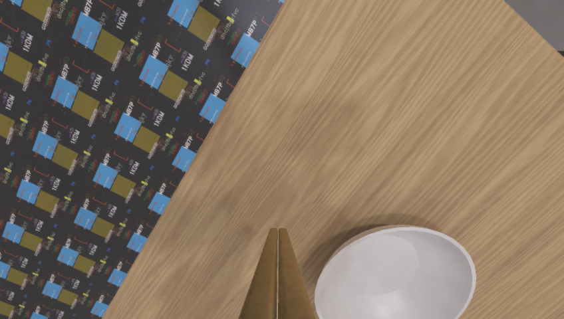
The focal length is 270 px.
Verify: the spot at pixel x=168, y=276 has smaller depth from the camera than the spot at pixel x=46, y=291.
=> yes
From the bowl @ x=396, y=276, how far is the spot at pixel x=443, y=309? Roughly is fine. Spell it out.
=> five centimetres
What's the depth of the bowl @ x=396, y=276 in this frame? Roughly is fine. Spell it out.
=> twenty-six centimetres
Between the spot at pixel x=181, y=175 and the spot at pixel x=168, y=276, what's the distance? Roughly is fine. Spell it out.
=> eighty-four centimetres
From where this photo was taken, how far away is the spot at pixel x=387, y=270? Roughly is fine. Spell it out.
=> twenty-six centimetres
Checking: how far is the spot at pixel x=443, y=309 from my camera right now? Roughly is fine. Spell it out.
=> twenty-four centimetres
